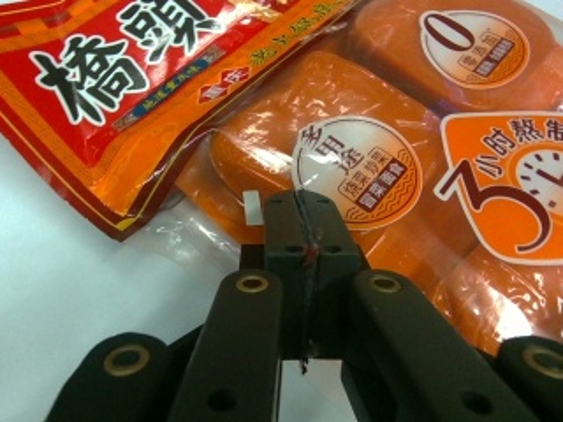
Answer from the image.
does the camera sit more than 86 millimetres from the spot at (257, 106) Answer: yes
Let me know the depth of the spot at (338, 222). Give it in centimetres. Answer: ~8.6 centimetres
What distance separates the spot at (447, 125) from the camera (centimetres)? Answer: ~10.4 centimetres
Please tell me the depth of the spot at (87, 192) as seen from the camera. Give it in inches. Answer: ~4.3 inches
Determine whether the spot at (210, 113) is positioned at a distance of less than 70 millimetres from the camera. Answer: no
